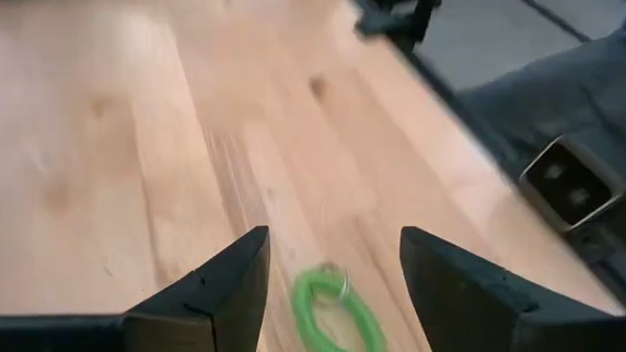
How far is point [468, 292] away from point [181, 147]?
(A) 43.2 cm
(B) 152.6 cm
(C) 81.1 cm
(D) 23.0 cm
(D) 23.0 cm
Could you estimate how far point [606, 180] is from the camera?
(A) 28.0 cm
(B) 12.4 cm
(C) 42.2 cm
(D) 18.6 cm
(D) 18.6 cm
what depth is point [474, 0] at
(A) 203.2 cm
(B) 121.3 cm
(A) 203.2 cm
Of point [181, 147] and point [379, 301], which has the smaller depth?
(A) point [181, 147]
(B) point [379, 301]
(B) point [379, 301]
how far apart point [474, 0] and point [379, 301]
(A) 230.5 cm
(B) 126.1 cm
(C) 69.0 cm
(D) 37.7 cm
(A) 230.5 cm
